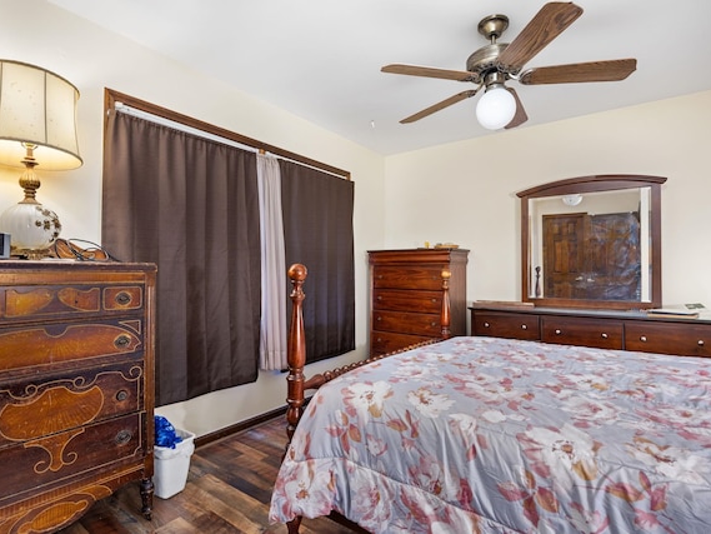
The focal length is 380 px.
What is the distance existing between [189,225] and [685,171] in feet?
12.4

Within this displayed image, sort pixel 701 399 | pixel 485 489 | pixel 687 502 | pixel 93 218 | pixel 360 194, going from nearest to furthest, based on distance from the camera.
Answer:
pixel 687 502 → pixel 485 489 → pixel 701 399 → pixel 93 218 → pixel 360 194

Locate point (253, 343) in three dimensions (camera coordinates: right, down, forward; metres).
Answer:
(-0.77, 0.57, 2.86)

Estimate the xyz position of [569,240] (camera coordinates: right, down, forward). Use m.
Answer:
(1.95, -0.24, 3.45)

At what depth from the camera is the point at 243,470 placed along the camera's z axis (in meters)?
2.29

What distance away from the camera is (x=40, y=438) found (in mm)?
1483

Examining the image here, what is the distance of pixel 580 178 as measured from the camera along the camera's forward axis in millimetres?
3388

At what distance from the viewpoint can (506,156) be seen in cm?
378

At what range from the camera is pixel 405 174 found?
176 inches

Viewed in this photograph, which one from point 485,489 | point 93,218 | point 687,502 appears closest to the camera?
point 687,502

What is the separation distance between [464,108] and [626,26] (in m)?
1.24

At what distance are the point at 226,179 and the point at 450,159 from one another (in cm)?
246

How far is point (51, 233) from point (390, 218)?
341cm

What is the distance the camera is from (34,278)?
58.0 inches

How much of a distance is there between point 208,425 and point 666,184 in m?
4.02

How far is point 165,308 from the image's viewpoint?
2.34m

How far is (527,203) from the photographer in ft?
11.9

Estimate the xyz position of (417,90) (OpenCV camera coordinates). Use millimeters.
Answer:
(475, -1336, 2877)

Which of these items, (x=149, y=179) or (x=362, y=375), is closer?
(x=362, y=375)

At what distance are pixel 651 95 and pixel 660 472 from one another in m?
3.21

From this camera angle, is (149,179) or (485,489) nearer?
(485,489)

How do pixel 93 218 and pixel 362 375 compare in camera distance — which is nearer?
pixel 362 375

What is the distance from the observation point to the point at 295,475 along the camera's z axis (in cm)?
145
